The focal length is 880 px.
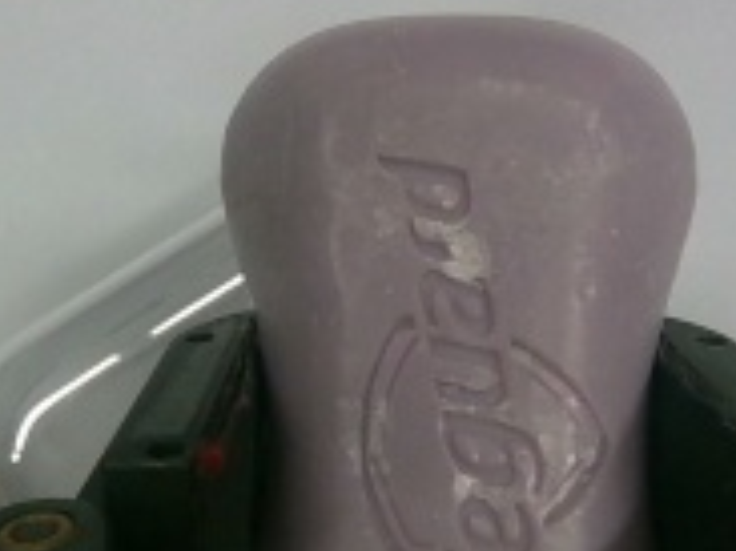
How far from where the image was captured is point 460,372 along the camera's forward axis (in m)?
0.071

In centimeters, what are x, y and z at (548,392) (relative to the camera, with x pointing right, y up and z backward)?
(1.5, -1.0, -7.1)

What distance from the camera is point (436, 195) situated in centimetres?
7.3

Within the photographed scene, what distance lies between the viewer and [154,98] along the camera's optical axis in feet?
0.598

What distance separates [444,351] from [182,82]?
0.423ft

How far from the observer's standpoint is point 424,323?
7.1 cm

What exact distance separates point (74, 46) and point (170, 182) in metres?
0.038

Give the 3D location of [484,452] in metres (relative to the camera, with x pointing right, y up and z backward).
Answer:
(0.010, -0.014, -0.070)

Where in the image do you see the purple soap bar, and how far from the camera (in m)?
[456,420], 0.071 m

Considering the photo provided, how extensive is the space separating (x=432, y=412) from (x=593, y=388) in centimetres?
1.4

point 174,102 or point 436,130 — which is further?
point 174,102

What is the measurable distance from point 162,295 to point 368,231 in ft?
0.342

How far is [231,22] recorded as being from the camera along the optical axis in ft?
0.614

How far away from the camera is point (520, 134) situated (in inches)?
2.90

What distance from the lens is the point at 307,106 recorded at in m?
0.076

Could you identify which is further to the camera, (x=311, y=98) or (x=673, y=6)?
(x=673, y=6)

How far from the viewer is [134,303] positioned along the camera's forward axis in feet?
0.554
